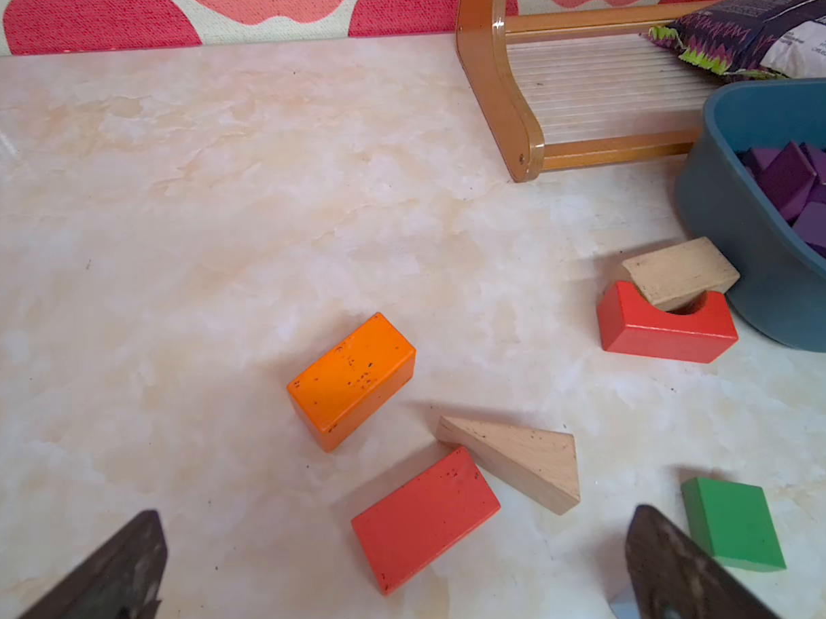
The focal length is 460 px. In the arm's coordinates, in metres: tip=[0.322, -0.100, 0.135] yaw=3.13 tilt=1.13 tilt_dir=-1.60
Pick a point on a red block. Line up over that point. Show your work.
Red block: pixel (423, 516)
Going straight down, the gripper lands at: (385, 583)
Offset right in the image ≈ 0.016 m
Offset up in the image ≈ 0.023 m
Image right, in the arm's axes = (cos(yaw), sin(yaw)) = (cos(3.13), sin(3.13)) = (-1.000, 0.012)
Image up, in the arm's axes = (-sin(yaw), cos(yaw)) = (-0.012, -1.000)
Move = offset right * image right + offset up * image up = 0.016 * (-1.000, 0.012) + 0.023 * (-0.012, -1.000) = (-0.016, -0.023) m
Target = tip + move = (0.322, -0.100) + (-0.016, -0.023) = (0.306, -0.123) m
Length of the move = sqrt((-0.016)^2 + (-0.023)^2) = 0.028 m
Lined up already (within 0.02 m)? 0.028 >= 0.02, so no
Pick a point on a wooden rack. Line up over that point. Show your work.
Wooden rack: pixel (482, 47)
Going straight down, the gripper lands at: (385, 583)
Offset right in the image ≈ 0.078 m
Offset up in the image ≈ 0.337 m
Image right, in the arm's axes = (cos(yaw), sin(yaw)) = (cos(3.13), sin(3.13)) = (-1.000, 0.012)
Image up, in the arm's axes = (-sin(yaw), cos(yaw)) = (-0.012, -1.000)
Move = offset right * image right + offset up * image up = 0.078 * (-1.000, 0.012) + 0.337 * (-0.012, -1.000) = (-0.082, -0.336) m
Target = tip + move = (0.322, -0.100) + (-0.082, -0.336) = (0.240, -0.436) m
Length of the move = sqrt((-0.082)^2 + (-0.336)^2) = 0.346 m
Lined up already (within 0.02 m)? 0.346 >= 0.02, so no
